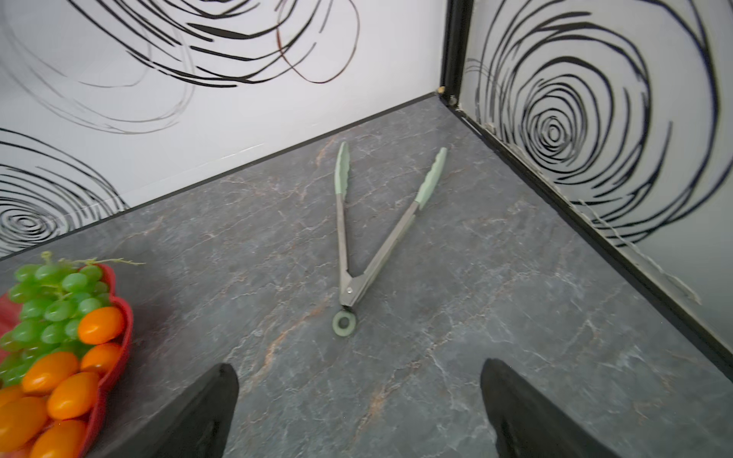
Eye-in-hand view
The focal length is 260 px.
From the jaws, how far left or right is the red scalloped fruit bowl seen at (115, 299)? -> 24.8 centimetres to the left.
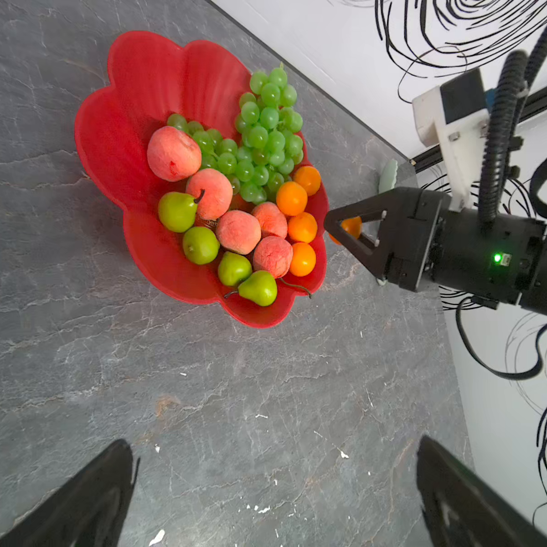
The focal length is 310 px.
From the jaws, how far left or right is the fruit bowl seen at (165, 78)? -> 9.7 centimetres to the left.
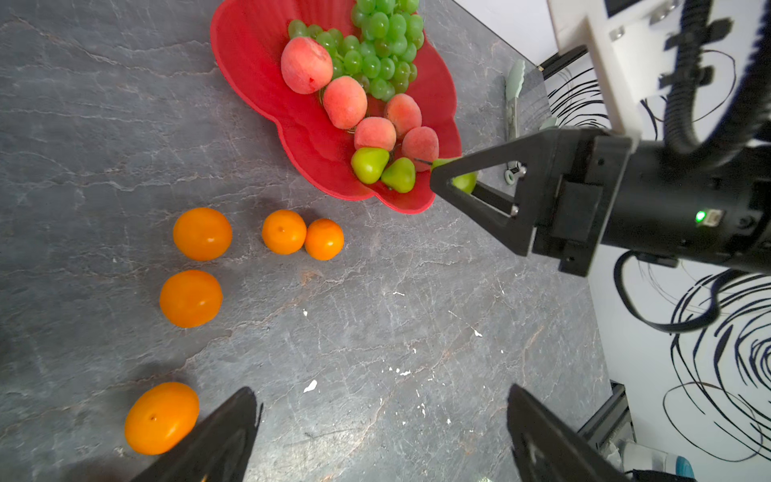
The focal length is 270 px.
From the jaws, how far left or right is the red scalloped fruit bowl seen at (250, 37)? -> 10.5 centimetres to the left.
